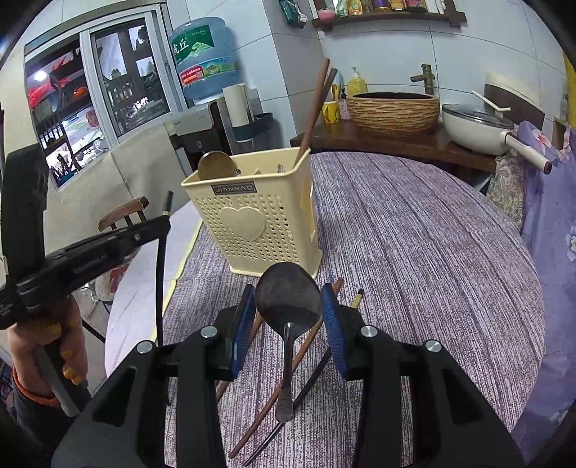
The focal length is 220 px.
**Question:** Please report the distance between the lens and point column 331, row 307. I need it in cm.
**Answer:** Somewhere near 9.6 cm.

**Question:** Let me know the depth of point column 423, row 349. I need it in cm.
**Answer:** Estimated at 6.0 cm.

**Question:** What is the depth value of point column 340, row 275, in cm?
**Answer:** Depth: 28.0 cm.

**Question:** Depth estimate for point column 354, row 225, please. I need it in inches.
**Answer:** About 13.6 in.

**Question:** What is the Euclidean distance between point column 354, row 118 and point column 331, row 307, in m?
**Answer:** They're about 0.828 m apart.

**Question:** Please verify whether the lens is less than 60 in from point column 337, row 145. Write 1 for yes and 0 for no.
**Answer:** 1

